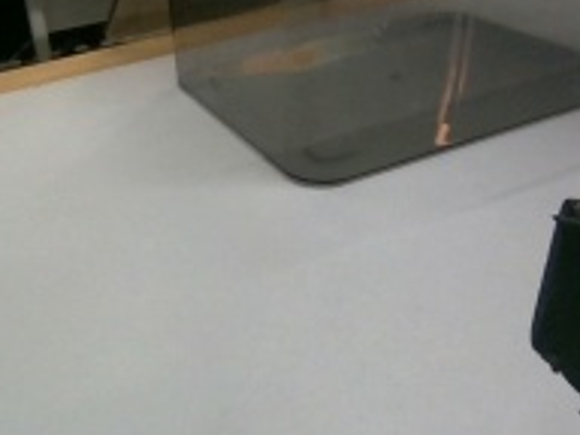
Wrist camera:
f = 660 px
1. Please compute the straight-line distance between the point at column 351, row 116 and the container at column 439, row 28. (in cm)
5.1
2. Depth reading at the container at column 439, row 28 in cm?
29.2
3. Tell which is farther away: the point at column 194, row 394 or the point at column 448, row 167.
point at column 448, row 167
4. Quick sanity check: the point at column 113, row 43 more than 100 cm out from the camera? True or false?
false
